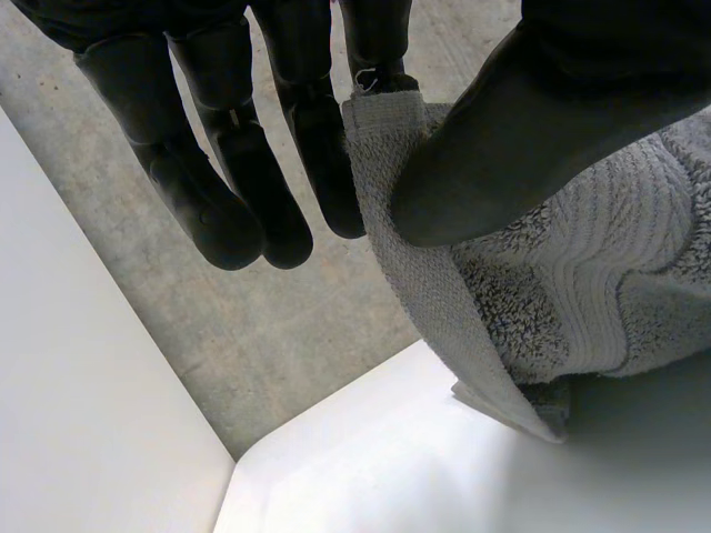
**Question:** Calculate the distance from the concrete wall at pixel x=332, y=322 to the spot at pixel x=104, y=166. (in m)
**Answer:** 0.371 meters

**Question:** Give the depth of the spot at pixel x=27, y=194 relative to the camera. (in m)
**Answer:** 0.496 meters

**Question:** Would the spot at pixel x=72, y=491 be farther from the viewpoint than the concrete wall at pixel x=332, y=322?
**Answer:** No

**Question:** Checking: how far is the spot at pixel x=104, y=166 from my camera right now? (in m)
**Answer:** 0.575 meters

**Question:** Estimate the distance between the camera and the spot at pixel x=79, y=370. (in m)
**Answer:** 0.412 meters

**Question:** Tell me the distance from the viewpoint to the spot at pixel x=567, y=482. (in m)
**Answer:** 0.250 meters

